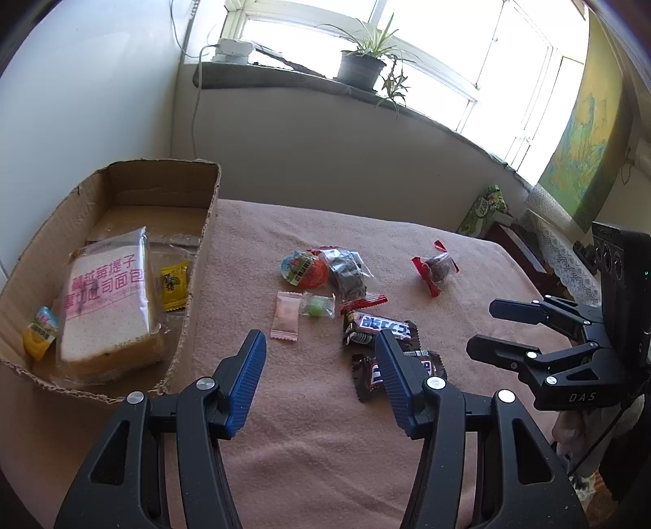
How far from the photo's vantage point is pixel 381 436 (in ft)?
0.487

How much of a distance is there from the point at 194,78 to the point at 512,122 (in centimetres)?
223.1

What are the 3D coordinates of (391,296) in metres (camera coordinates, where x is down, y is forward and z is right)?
(0.029, 0.266, 0.078)

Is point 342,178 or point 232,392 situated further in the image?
point 342,178

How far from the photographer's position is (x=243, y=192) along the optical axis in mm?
709

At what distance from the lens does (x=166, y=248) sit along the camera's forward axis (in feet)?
0.710

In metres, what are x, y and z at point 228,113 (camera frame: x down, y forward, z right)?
(-0.417, 0.540, -0.245)

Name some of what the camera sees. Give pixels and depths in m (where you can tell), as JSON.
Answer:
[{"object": "pink candy", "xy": [286, 315], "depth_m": 0.206}, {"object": "yellow sachet", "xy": [175, 285], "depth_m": 0.182}, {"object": "bagged bread slice", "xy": [106, 301], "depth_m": 0.119}, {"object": "small yellow-and-blue packet", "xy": [41, 332]}, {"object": "green candy", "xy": [317, 306], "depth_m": 0.212}, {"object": "jelly cup", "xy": [303, 269], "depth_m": 0.236}]

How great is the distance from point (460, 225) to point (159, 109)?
47.44 inches

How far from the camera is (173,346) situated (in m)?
0.149

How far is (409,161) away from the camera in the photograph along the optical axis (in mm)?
747

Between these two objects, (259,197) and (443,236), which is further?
(259,197)

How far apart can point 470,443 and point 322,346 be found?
16.6 centimetres

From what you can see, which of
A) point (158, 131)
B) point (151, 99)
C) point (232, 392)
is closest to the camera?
point (232, 392)

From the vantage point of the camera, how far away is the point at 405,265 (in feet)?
1.035

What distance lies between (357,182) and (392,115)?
25.1 centimetres

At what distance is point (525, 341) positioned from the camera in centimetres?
26.8

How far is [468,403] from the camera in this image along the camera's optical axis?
0.061 metres
